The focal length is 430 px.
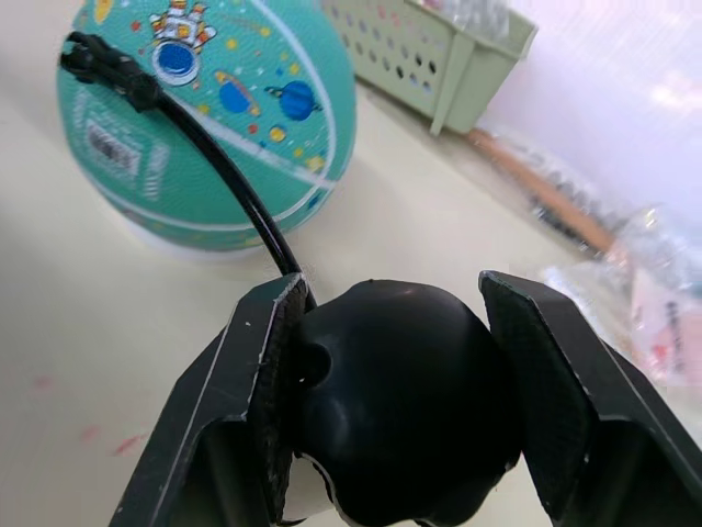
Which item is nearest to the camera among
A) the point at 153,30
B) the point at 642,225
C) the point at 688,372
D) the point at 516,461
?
the point at 516,461

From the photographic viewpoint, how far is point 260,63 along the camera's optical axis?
211 millimetres

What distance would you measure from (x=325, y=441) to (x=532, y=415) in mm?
35

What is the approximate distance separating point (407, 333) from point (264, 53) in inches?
7.24

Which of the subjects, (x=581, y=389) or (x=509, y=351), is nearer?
(x=581, y=389)

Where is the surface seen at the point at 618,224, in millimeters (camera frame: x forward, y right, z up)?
(550, 348, 48)

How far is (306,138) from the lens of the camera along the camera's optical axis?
0.231 m

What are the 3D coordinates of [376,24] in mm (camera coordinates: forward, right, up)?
(489, 32, 272)

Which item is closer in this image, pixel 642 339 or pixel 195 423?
pixel 195 423

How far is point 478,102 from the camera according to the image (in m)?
0.487

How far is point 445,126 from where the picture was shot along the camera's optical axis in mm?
521

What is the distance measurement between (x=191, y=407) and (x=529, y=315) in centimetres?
5.6

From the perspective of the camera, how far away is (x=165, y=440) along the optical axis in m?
0.057

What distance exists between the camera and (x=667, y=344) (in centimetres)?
40.8

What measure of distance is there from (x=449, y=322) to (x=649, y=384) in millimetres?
34

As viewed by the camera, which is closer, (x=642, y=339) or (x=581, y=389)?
(x=581, y=389)

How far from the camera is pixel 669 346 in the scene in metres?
0.407

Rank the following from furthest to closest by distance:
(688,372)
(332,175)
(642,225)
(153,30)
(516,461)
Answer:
1. (642,225)
2. (688,372)
3. (332,175)
4. (153,30)
5. (516,461)

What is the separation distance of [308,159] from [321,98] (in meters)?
0.033

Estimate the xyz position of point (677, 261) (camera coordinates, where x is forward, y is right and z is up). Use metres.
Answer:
(0.504, 0.390, 0.000)

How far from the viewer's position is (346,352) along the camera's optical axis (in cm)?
7.5

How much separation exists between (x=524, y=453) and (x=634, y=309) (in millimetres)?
433

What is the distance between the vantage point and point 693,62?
564mm
